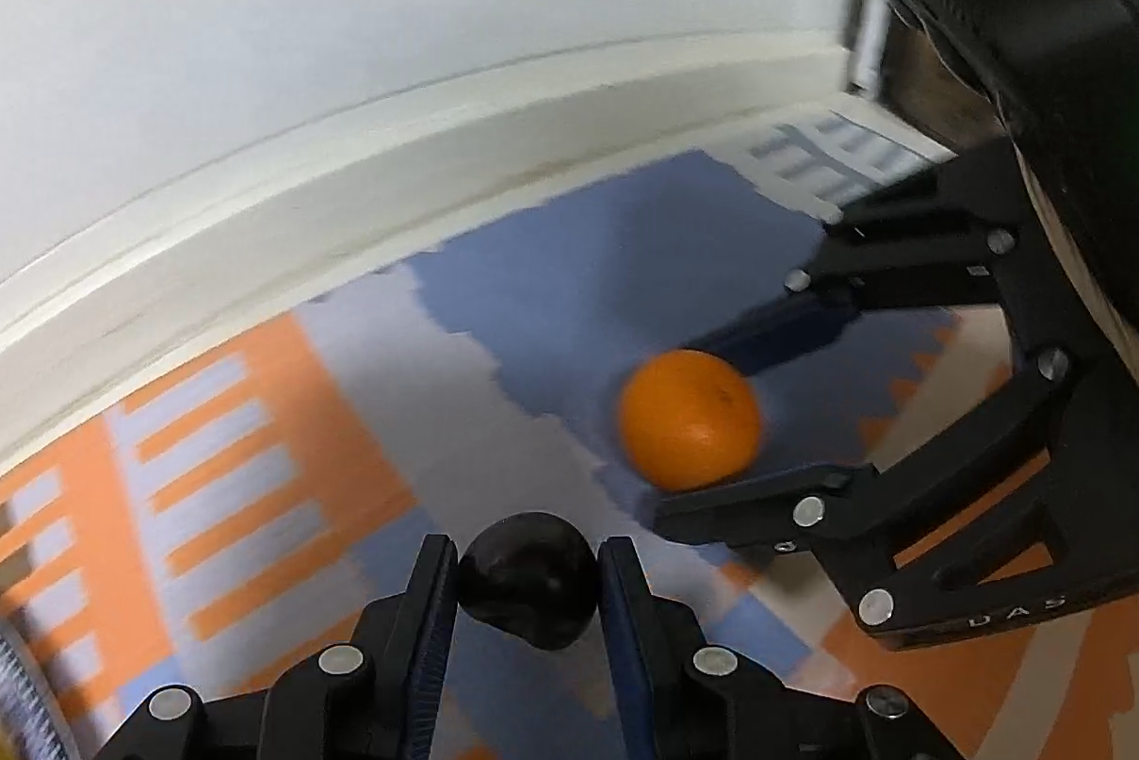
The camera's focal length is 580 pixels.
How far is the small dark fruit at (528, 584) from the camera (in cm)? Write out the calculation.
True size ≈ 2.7 cm
Endpoints: (506, 632), (560, 517)
Apparent size = sqrt((560 - 506)^2 + (632 - 517)^2) = 127 px
Depth = focal length * true size / apparent size = 580 * 2.7 / 127 = 12.3 cm
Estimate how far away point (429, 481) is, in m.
0.168
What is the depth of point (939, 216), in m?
0.119
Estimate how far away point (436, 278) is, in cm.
22.7
